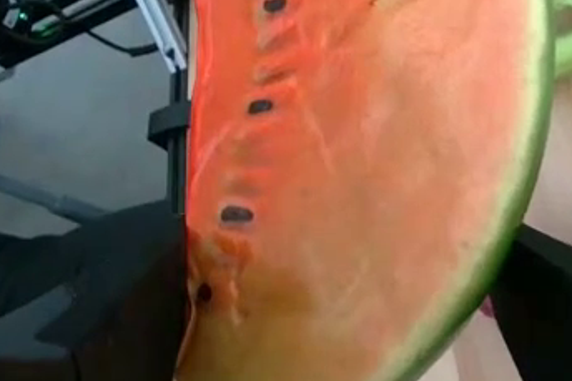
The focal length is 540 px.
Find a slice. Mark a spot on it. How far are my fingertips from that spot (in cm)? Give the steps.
Where the fingertips would meet: pixel (345, 235), depth ≈ 10.9 cm
Slice: pixel (376, 55), depth ≈ 8.5 cm
Ahead = object depth - fingertip depth = 8.5 - 10.9 = -2.4 cm
Right of the fingertips ≈ 0.3 cm
Down from the fingertips ≈ -3.2 cm
Distance = sqrt(ahead^2 + right^2 + down^2) = sqrt((-2.4)^2 + 0.3^2 + (-3.2)^2) = 4.0 cm
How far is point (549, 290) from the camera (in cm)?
8.3
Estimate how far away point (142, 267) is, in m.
0.080
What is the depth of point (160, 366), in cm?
8.4
